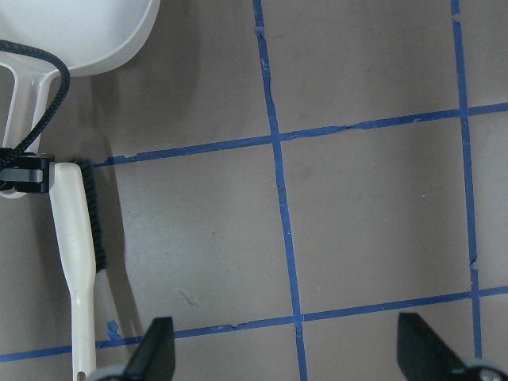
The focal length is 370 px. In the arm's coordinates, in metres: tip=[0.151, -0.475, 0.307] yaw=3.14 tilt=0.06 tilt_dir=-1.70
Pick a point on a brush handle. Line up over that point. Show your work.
Brush handle: at (67, 196)
Going straight down, the gripper lands at: (264, 222)
Gap right in the picture ≈ -0.222 m
Gap up in the picture ≈ 0.043 m
Picture right, in the arm's axes = (cos(yaw), sin(yaw)) = (cos(3.14), sin(3.14)) = (-1.000, 0.002)
Picture up, in the arm's axes = (-sin(yaw), cos(yaw)) = (-0.002, -1.000)
Move = gap right × picture right + gap up × picture up = -0.222 × (-1.000, 0.002) + 0.043 × (-0.002, -1.000) = (0.222, -0.043) m
Goal = tip + move = (0.151, -0.475) + (0.222, -0.043) = (0.373, -0.518) m
Length of the move = √(0.222² + (-0.043)²) = 0.226 m
Lined up before moving (within 0.02 m)? 0.226 ≥ 0.02, so no
